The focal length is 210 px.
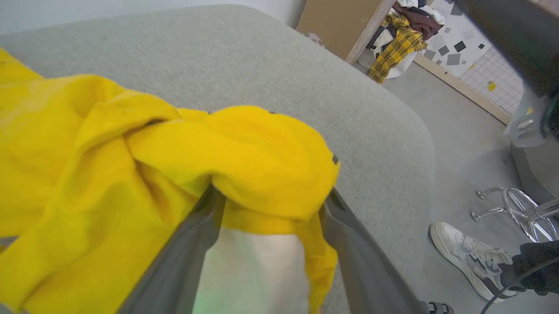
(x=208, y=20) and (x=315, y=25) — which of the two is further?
(x=315, y=25)

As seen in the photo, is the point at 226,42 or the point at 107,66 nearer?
the point at 107,66

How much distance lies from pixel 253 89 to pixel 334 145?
0.365 ft

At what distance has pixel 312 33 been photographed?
0.820 meters

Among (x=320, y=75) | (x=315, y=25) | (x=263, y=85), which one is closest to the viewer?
(x=263, y=85)

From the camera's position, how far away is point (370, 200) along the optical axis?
217 millimetres

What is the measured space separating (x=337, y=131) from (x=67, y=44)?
0.937ft

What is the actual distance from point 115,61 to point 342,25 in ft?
2.617

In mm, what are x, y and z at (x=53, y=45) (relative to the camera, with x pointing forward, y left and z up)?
(173, 199, 108)

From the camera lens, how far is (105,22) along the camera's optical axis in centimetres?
22.1

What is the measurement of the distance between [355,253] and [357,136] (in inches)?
9.35

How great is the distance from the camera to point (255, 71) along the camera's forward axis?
263 millimetres

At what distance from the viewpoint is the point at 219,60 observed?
0.247 meters

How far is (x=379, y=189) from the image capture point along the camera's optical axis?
0.761 feet

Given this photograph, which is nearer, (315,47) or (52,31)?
(52,31)

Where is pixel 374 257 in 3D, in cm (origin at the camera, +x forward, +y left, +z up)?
(6.5, -2.9, -2.8)

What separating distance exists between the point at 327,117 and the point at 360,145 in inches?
2.17

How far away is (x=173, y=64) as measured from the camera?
8.32 inches

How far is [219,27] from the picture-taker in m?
0.306

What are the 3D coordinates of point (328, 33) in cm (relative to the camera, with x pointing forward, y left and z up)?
(79.1, -18.2, 50.5)

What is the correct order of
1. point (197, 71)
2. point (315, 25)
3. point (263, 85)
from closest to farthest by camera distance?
point (197, 71) → point (263, 85) → point (315, 25)

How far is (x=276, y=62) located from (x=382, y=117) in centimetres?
18.7

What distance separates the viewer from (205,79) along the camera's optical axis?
21.6 centimetres
